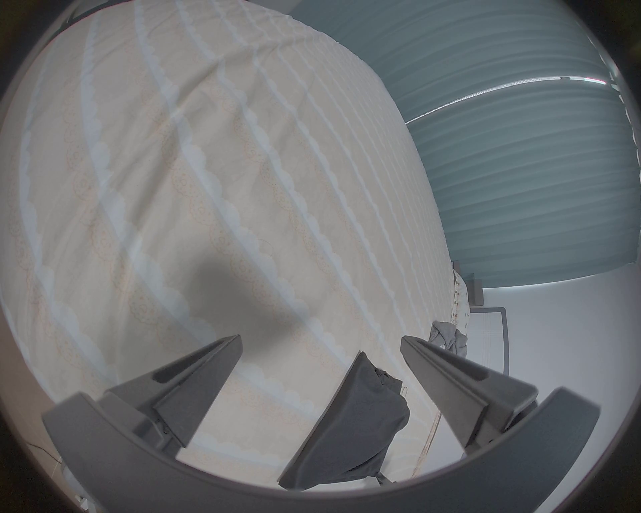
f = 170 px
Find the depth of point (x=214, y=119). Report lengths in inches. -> 4.8 in.
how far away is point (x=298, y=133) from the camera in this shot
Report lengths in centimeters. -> 19.6 cm.
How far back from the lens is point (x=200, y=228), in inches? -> 4.6 in.
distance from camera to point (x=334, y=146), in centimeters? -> 24.6 cm.
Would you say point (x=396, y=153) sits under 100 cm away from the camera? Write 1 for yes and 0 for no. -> 1
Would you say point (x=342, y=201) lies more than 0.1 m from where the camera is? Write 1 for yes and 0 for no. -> 1
